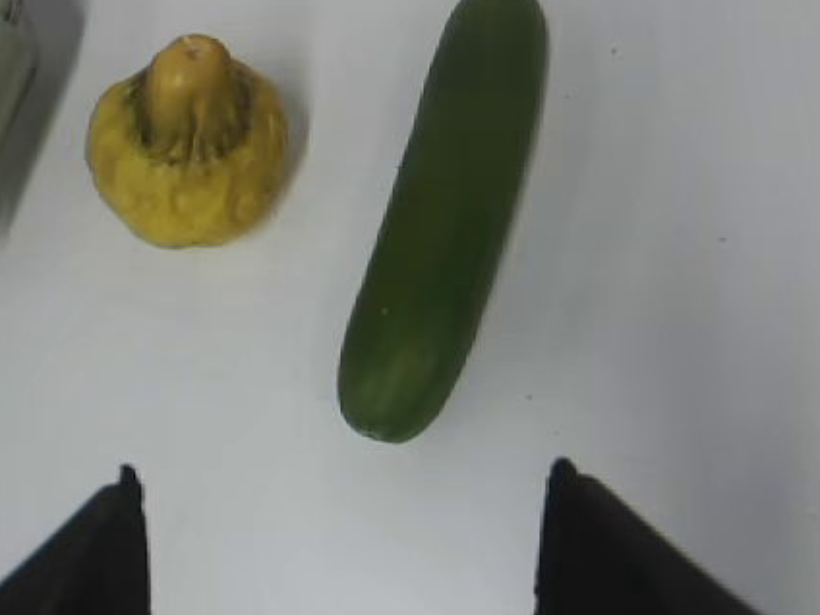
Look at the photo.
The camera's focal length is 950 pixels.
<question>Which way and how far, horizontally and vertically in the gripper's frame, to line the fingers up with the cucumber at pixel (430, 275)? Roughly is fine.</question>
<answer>3 cm right and 4 cm down</answer>
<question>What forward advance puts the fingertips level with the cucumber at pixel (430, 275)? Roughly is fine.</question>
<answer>20 cm</answer>
